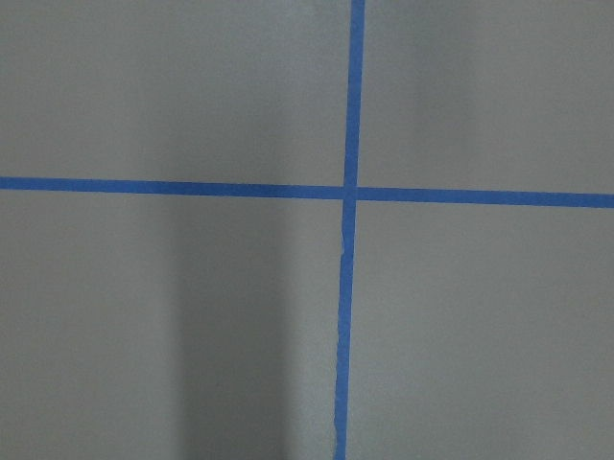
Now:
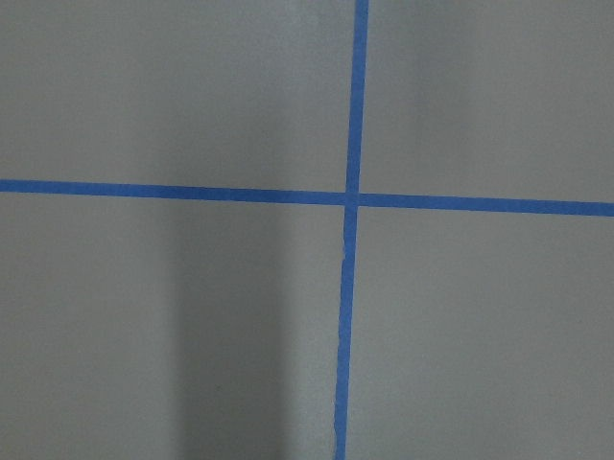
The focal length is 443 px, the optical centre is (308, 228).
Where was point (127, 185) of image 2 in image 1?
[124, 181]
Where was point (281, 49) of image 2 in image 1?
[277, 41]
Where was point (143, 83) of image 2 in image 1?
[139, 79]
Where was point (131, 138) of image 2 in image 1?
[128, 134]
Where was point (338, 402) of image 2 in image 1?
[338, 397]
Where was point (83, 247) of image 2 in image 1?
[82, 244]
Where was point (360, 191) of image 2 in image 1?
[358, 185]
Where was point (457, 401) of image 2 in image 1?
[458, 396]
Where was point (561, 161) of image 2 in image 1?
[564, 152]
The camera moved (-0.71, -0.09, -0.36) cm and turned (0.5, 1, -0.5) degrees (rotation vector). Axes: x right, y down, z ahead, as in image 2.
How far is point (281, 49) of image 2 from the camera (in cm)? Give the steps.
Same point in image 1: (277, 41)
Lens distortion: small
Without the rotation = (277, 41) rotated by (-0.5, -1, 0.5) degrees = (271, 45)
Disparity in x = 271 - 281 = -10 px
Pixels from centre = 271 - 308 = -37 px
Depth = (focal length · move right - pixels from centre · move ahead) / disparity = (443 · (-0.71) - (-37) · (-0.36)) / (-10) = (-314.53 - 13.32) / (-10) = -327.85 / (-10) = 32.8 cm
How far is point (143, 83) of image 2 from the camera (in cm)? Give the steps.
Same point in image 1: (139, 79)
Lens distortion: small
Without the rotation = (139, 79) rotated by (-0.5, -1, 0.5) degrees = (132, 81)
Disparity in x = 132 - 143 = -11 px
Pixels from centre = 132 - 308 = -176 px
Depth = (focal length · move right - pixels from centre · move ahead) / disparity = (443 · (-0.71) - (-176) · (-0.36)) / (-11) = (-314.53 - 63.36) / (-11) = -377.89 / (-11) = 34.4 cm
